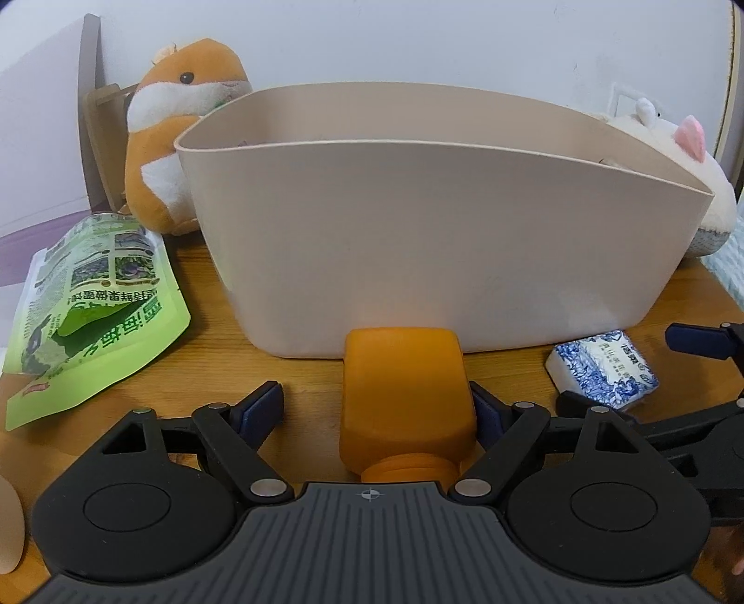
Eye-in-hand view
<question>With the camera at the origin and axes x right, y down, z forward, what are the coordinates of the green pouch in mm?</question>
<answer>(-188, 9, 179)</answer>
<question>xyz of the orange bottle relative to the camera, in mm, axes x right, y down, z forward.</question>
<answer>(13, 35, 121)</answer>
